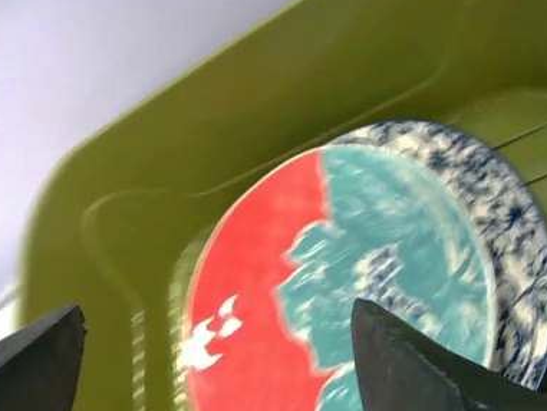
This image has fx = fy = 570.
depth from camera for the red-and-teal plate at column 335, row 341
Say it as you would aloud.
thirty-three centimetres

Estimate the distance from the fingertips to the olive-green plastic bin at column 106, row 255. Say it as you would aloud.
thirty-two centimetres

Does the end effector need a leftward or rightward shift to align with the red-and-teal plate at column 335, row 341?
right

